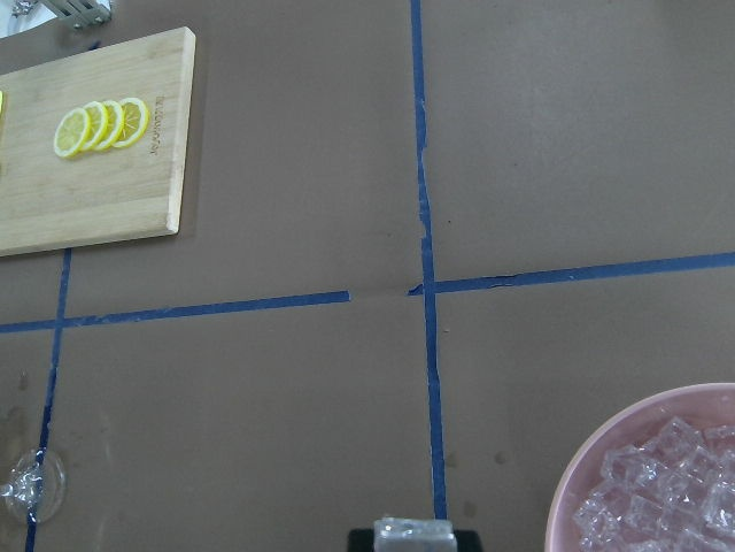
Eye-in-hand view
Query: What is the depth value of pixel (327, 90)?
Result: 53.6 cm
Query: distance camera pixel (449, 117)
Result: 48.8 cm
Query: Could you figure out which of pixel (304, 519) and pixel (387, 23) is farther away?
Result: pixel (387, 23)
